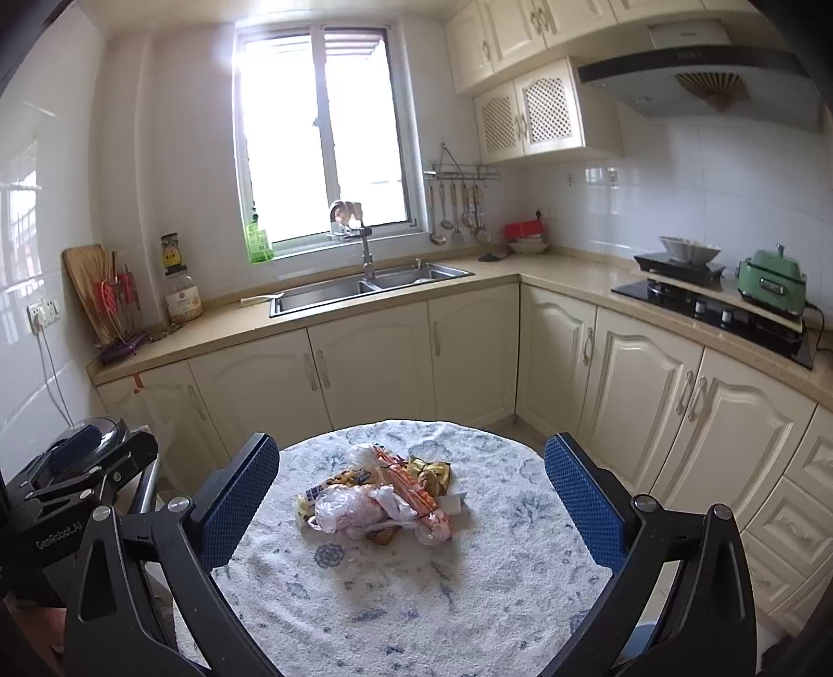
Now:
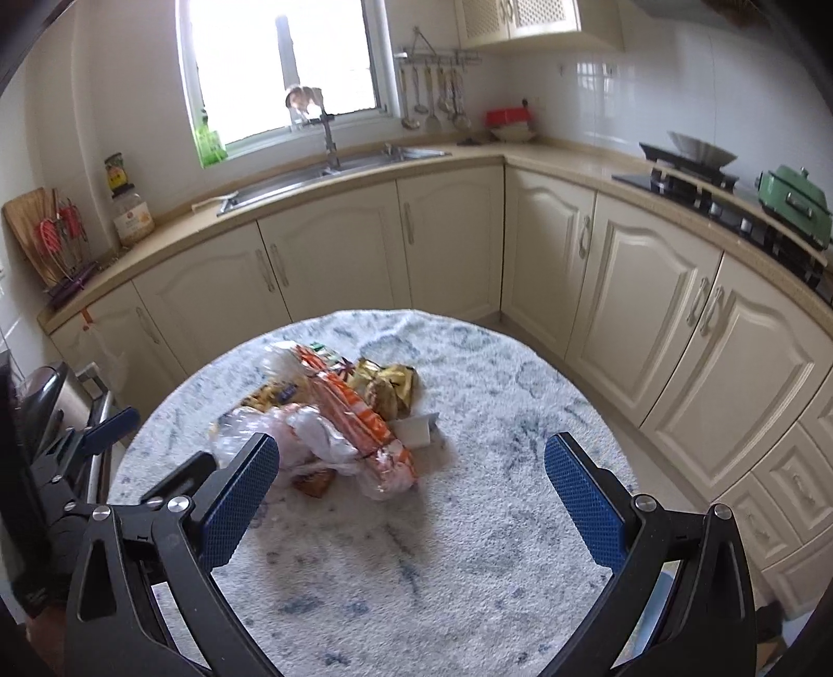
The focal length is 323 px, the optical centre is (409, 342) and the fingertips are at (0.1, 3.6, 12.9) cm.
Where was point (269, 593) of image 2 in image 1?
[345, 608]
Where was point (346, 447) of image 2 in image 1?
[410, 511]
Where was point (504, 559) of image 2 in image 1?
[509, 581]
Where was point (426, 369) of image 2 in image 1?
[456, 465]
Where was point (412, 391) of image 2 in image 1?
[448, 479]
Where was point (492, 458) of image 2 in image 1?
[501, 521]
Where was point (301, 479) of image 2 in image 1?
[372, 534]
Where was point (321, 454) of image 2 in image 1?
[393, 515]
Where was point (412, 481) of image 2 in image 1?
[449, 534]
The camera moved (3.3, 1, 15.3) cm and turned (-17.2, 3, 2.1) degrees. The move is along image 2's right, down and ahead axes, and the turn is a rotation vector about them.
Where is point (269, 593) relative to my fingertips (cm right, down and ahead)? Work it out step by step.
In image 1: (345, 608)
Lens distortion: too large to triangulate
Estimated depth ~ 17.5 cm
Right of the camera ~ -10.8 cm
Down from the camera ~ 19.4 cm
Offset = (right, down, depth) - fingertips = (-10.8, 19.4, 17.5) - (0.1, 3.6, 12.9) = (-10.9, 15.8, 4.6) cm
Between the fingers? no
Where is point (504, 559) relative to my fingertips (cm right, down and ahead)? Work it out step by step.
In image 1: (509, 581)
Lens distortion: too large to triangulate
Estimated depth ~ 18.6 cm
Right of the camera ~ 6.9 cm
Down from the camera ~ 15.6 cm
Offset = (right, down, depth) - fingertips = (6.9, 15.6, 18.6) - (0.1, 3.6, 12.9) = (6.8, 12.0, 5.7) cm
Between the fingers? no
